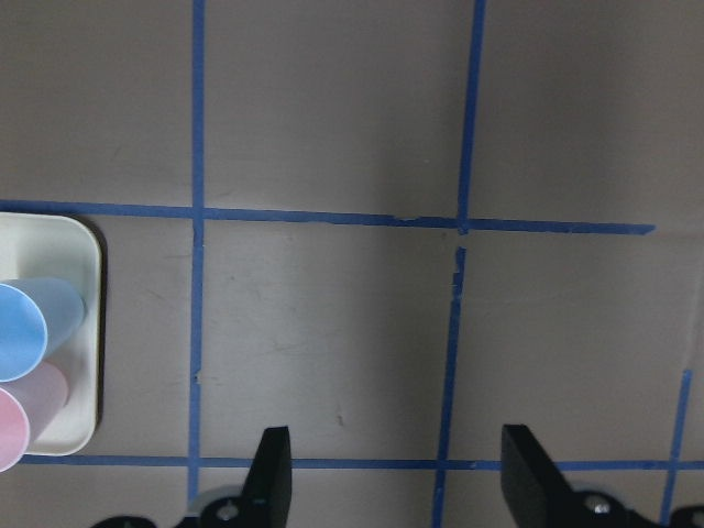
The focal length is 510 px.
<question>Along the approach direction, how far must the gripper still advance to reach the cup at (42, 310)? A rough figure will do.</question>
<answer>22cm or so.</answer>
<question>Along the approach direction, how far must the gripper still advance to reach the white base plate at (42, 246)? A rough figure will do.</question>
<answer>29cm or so.</answer>
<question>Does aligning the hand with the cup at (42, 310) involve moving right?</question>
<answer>no</answer>
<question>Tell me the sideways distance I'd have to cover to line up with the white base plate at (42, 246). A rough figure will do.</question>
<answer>Close to 29cm to the left.</answer>
